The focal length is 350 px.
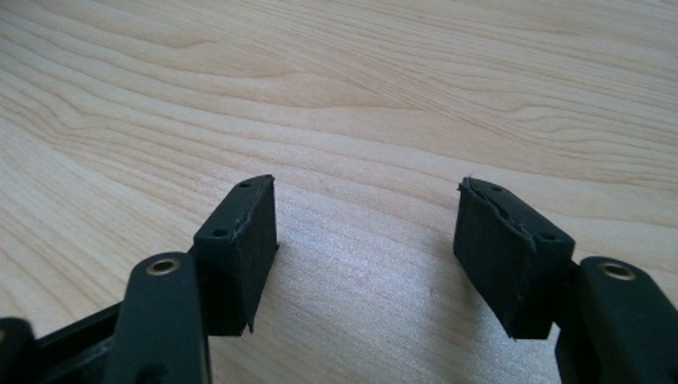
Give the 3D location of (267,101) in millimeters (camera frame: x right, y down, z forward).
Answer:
(-30, -38, 146)

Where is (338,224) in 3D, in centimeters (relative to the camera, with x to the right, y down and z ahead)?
(0.0, 1.1, 11.2)

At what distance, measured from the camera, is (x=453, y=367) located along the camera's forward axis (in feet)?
0.287

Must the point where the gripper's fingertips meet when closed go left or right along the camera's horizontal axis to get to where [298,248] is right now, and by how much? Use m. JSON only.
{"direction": "left", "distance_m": 0.021}

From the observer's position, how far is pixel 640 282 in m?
0.048

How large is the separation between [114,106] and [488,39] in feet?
0.582

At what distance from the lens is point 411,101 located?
0.482 ft

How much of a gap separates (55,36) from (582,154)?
247 mm

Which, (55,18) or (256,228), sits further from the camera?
(55,18)

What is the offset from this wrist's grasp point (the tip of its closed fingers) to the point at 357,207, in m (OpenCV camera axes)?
(-0.003, -0.001, 0.003)

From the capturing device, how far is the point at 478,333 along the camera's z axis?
0.092 m

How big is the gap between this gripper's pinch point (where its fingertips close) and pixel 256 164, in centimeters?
4.4

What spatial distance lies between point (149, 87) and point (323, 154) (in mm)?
86

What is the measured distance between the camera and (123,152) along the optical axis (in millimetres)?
129

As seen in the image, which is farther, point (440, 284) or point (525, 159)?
point (525, 159)

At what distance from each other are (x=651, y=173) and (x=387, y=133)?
96 mm

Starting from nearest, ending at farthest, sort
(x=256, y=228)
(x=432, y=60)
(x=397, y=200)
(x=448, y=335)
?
(x=256, y=228) < (x=448, y=335) < (x=397, y=200) < (x=432, y=60)

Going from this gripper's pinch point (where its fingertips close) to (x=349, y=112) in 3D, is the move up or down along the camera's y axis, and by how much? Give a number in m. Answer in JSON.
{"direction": "up", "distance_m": 0.039}

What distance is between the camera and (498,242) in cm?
6.1

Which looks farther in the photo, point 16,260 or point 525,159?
point 525,159

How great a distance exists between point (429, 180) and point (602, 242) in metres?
0.057

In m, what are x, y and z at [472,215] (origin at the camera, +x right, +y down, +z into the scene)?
(0.027, 0.005, 0.071)

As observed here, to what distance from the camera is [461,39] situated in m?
0.175

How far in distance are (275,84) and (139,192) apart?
7.1 centimetres

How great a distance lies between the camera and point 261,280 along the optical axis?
7.7cm

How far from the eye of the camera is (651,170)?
0.413 feet

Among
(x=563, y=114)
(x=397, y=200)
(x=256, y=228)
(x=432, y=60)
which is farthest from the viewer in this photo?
(x=432, y=60)
